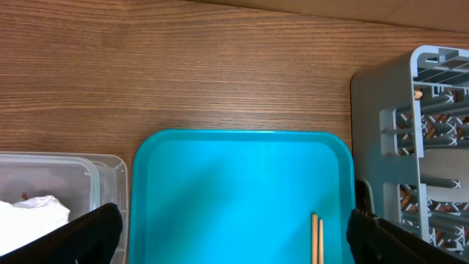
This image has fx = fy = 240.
[INFO] the thin wooden chopstick near (315, 215) left/right of gripper: right
[INFO] the teal tray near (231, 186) lateral offset from jaws: left: 0.4 centimetres
[INFO] forward reach from the jaw tips to the teal tray: 18.8 centimetres
[INFO] estimated depth of the thin wooden chopstick near (315, 215): 33.4 centimetres
